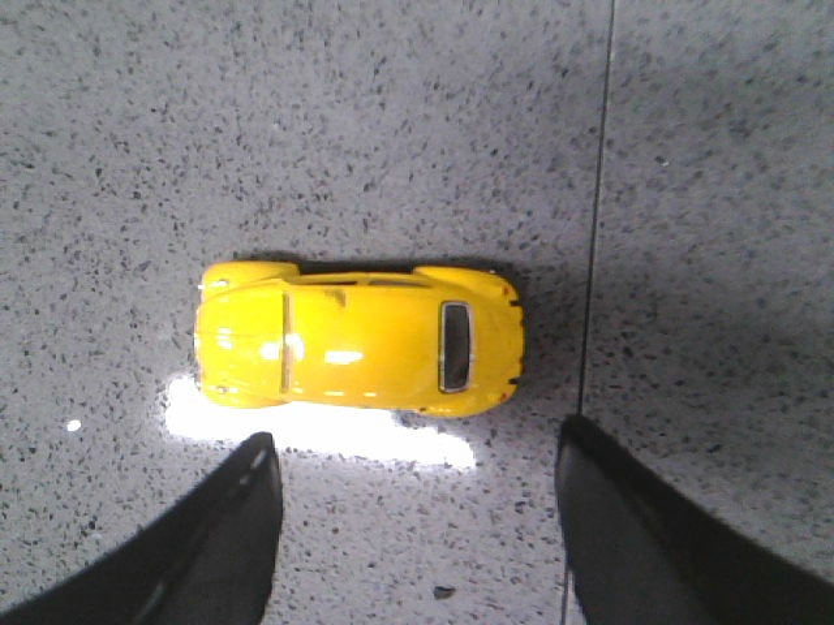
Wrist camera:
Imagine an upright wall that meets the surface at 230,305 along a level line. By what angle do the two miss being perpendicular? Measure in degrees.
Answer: 25
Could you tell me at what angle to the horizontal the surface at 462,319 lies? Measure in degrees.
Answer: 34
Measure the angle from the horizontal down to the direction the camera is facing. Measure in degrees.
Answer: 84
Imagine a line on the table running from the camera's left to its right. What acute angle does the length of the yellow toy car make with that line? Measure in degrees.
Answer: 1
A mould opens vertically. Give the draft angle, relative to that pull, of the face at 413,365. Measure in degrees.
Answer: 76
